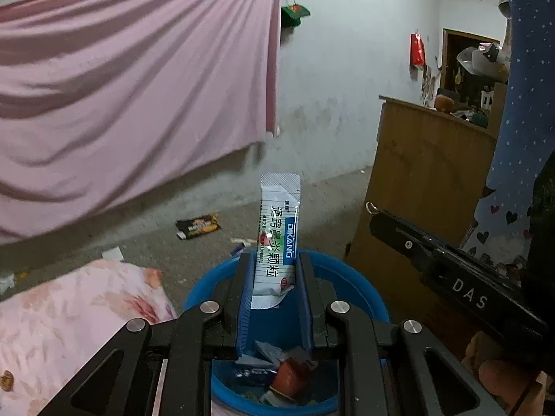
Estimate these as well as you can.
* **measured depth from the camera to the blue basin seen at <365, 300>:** 0.31 m
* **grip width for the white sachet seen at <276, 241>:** 0.02 m
